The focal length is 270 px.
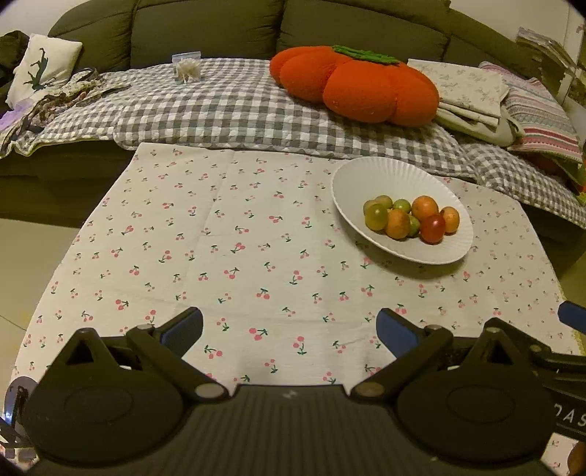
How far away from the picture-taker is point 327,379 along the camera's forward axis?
23.0cm

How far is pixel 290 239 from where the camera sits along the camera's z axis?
13.33 inches

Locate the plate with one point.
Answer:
(385, 176)

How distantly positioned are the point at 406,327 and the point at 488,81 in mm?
829

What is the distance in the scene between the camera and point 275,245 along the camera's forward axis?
13.05 inches

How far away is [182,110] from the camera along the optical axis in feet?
1.449

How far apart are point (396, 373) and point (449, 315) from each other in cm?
27.4

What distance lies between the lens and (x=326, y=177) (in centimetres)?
43.0

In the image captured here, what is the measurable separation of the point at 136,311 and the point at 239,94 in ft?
1.423

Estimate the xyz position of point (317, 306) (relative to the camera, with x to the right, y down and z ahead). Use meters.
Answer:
(0.030, 0.063, 0.281)

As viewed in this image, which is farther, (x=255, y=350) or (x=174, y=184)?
(x=174, y=184)

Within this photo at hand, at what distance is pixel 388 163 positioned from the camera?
416 millimetres

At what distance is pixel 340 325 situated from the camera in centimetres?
26.9

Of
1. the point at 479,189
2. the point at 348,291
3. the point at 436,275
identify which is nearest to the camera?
the point at 348,291

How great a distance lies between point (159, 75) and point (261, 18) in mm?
400

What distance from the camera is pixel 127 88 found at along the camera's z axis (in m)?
0.581

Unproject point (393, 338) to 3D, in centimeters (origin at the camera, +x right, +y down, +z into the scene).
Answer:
(4.8, 4.3, 11.5)

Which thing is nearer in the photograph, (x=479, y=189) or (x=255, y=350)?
(x=255, y=350)

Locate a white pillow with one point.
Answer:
(42, 66)
